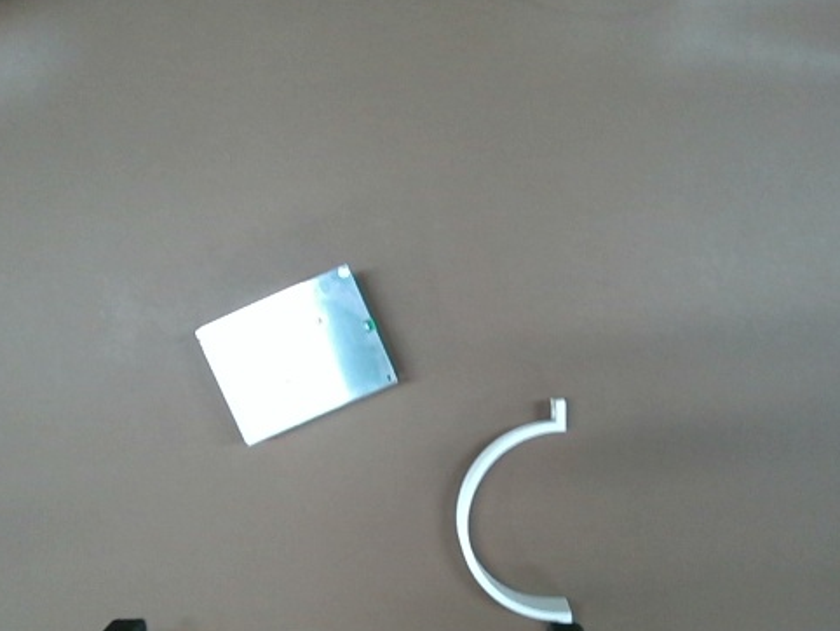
Is the silver metal plate located at 297,354 too wide to fit between gripper fingers opened all the way to 30 cm? -> no
In relation to the white curved strip, is the silver metal plate located at 297,354 right or left in the image? -> left
Regarding the picture, is the white curved strip down or up from the silver metal plate located at 297,354? -> down
